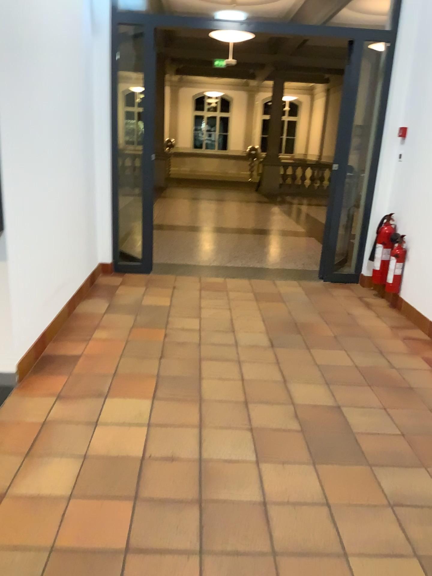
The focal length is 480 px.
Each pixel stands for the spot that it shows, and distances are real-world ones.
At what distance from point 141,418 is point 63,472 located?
1.65 ft

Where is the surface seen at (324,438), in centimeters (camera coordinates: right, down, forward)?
(52, 76, 231)

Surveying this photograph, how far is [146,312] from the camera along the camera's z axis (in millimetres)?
3824

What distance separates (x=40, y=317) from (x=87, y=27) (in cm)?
243

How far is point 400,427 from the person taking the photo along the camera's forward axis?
243 centimetres

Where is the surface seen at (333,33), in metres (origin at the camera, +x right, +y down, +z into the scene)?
(1.06, -2.22, 4.30)

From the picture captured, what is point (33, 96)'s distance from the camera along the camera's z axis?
2697mm

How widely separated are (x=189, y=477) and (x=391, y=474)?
2.89ft

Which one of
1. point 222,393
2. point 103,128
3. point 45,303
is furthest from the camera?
point 103,128

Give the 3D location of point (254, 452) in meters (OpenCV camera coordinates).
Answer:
(0.18, 0.78, 2.18)

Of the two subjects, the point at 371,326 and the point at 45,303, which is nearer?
the point at 45,303

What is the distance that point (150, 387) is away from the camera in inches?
106

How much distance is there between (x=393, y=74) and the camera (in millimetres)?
4387

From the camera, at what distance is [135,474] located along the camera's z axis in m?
1.98

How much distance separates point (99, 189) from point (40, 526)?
10.9 feet

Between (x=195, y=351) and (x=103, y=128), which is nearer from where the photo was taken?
(x=195, y=351)

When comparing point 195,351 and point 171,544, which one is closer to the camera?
point 171,544

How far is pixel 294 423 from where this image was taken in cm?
242

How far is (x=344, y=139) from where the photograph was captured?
462 centimetres

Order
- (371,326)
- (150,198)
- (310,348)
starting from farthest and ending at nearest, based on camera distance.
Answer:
1. (150,198)
2. (371,326)
3. (310,348)

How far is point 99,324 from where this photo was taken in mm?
3531

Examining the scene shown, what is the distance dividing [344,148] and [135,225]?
2.20 meters

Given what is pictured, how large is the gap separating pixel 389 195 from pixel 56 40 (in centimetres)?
310
